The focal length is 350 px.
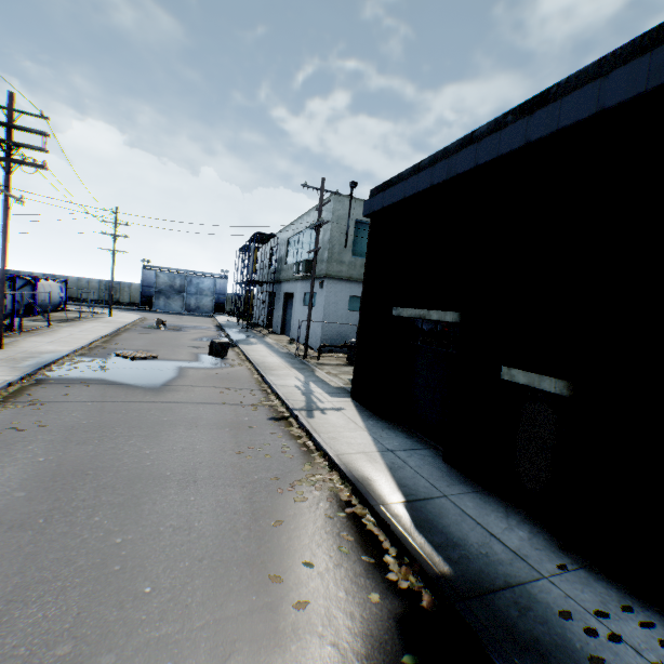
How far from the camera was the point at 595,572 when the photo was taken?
4.64 meters

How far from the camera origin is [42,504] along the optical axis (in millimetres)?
5076

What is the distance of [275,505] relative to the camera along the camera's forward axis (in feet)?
18.6

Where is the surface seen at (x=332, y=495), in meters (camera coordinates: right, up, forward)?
(0.01, -2.90, 6.16)

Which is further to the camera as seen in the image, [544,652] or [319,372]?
[319,372]

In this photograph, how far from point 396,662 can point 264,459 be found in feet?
14.5

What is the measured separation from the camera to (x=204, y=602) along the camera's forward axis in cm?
377

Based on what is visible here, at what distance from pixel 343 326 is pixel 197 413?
13919 millimetres

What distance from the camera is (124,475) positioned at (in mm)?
6084

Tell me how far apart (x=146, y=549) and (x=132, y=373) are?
33.2 ft

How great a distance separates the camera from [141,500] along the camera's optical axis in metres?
5.43

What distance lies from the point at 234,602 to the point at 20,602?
84.0 inches

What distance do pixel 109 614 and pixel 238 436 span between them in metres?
4.79

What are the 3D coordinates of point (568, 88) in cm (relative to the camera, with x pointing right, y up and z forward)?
(377, 389, 550)

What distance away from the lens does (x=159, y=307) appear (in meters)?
49.6

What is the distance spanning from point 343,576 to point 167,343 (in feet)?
64.9

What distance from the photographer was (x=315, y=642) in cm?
347

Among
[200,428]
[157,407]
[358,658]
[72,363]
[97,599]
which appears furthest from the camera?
[72,363]

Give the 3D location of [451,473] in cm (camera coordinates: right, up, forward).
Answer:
(244, -288, 712)

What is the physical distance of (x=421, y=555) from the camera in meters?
4.60

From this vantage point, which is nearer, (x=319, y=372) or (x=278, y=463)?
(x=278, y=463)

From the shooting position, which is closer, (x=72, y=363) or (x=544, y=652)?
(x=544, y=652)

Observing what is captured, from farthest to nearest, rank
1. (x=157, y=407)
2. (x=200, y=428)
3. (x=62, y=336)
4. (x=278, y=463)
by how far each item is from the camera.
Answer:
(x=62, y=336) → (x=157, y=407) → (x=200, y=428) → (x=278, y=463)
